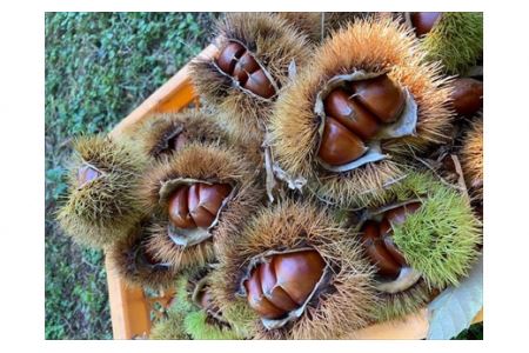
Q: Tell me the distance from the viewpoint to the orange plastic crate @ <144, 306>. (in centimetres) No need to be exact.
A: About 70cm.
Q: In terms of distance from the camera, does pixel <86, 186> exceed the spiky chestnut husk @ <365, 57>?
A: yes
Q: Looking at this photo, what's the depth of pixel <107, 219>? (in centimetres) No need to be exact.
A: Depth: 56cm.
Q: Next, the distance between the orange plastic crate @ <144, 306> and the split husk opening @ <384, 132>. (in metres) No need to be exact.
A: Around 0.30m, point to point.
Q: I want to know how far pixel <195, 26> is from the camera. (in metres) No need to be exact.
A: About 0.85m.
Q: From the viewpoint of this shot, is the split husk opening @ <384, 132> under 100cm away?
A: yes
